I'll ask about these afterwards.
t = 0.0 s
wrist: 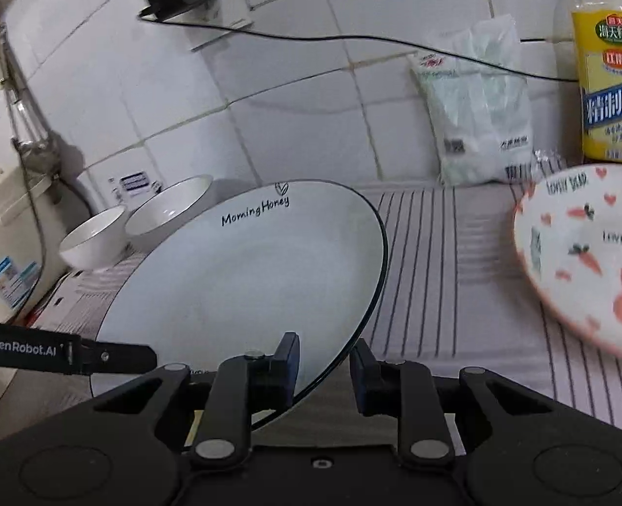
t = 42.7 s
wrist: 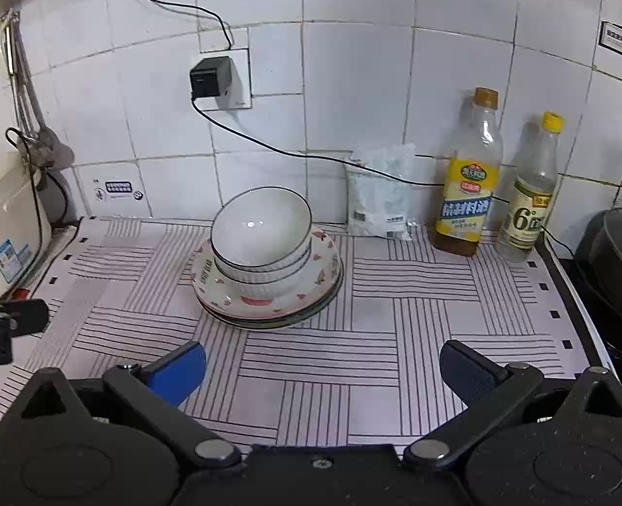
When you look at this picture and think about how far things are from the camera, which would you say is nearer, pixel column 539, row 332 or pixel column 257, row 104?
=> pixel column 539, row 332
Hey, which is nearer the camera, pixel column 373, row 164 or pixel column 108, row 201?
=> pixel column 373, row 164
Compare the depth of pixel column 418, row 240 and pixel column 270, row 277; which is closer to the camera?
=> pixel column 270, row 277
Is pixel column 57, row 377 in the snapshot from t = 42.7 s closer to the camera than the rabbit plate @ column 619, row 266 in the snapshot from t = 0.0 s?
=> yes
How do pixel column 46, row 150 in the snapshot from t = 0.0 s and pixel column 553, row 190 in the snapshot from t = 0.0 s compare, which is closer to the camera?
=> pixel column 553, row 190 in the snapshot from t = 0.0 s
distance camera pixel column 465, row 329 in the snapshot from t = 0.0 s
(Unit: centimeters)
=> 19.3 centimetres
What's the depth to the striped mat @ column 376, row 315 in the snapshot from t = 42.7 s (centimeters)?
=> 44.5 centimetres
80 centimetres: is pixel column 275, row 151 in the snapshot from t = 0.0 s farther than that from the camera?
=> no
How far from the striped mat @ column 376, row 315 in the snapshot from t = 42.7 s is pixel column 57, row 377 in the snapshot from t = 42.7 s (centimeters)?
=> 40.6 centimetres
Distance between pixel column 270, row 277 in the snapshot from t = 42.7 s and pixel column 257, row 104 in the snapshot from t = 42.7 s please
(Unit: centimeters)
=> 26.6 centimetres
